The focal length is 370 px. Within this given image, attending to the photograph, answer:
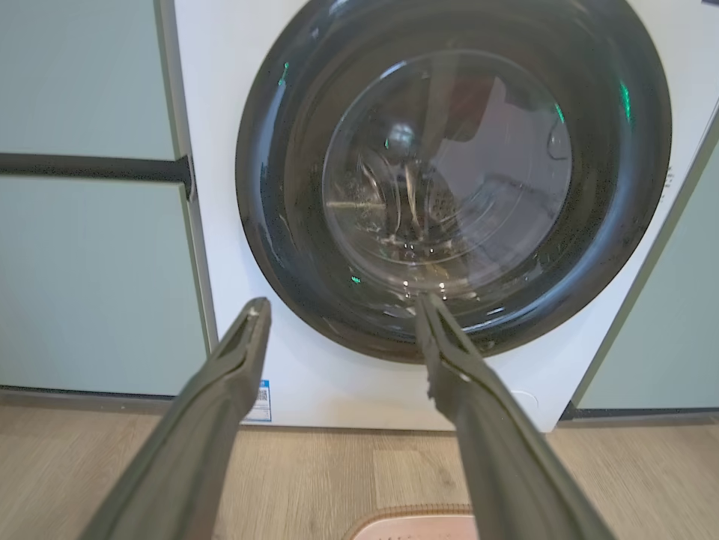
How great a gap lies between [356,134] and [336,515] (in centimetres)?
56.1

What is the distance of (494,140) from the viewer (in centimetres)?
44.0

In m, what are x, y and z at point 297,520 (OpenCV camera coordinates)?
(-0.094, 0.384, 0.560)

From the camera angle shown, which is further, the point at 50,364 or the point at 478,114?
the point at 50,364

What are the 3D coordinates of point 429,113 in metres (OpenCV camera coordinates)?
(0.081, -0.182, 0.420)

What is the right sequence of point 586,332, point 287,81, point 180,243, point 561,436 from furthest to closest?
point 561,436 > point 586,332 > point 180,243 > point 287,81

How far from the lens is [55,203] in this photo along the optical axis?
1.464 ft

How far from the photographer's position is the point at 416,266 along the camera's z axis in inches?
20.46

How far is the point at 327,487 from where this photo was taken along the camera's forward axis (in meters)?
0.61

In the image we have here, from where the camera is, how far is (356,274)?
0.50 m

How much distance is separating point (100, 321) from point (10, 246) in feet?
0.51

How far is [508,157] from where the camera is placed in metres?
0.45

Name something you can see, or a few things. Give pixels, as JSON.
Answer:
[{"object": "laundry basket", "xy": [410, 524]}]

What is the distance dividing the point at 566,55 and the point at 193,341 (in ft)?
2.02

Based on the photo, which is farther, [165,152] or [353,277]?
[353,277]

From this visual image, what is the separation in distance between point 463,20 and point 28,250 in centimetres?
61.4

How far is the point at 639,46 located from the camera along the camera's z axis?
0.35 metres

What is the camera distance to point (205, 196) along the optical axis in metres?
0.44
